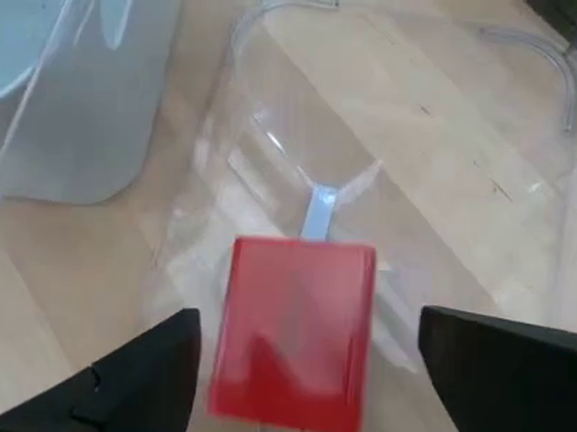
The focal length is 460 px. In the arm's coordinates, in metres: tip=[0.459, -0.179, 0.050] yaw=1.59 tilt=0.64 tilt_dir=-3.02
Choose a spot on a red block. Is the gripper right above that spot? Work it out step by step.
Red block: at (293, 335)
Going straight down, the gripper lands at: (315, 340)
Offset right in the picture: about -0.006 m
Offset up in the picture: about 0.002 m
Picture right, in the arm's axes = (cos(yaw), sin(yaw)) = (cos(1.59), sin(1.59)) = (-0.019, 1.000)
Picture up, in the arm's axes = (-sin(yaw), cos(yaw)) = (-1.000, -0.019)
Move = offset right * picture right + offset up * picture up = -0.006 * (-0.019, 1.000) + 0.002 * (-1.000, -0.019) = (-0.002, -0.006) m
Goal = tip + move = (0.459, -0.179) + (-0.002, -0.006) = (0.457, -0.185) m
Distance to move = sqrt((-0.002)^2 + (-0.006)^2) = 0.006 m
Lined up (within 0.02 m)? 0.006 < 0.02, so yes
